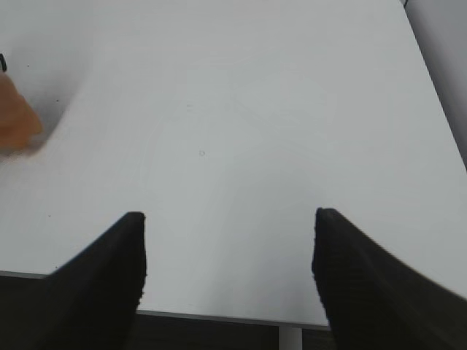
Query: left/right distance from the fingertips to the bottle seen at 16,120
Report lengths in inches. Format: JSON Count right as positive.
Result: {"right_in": -8.6}
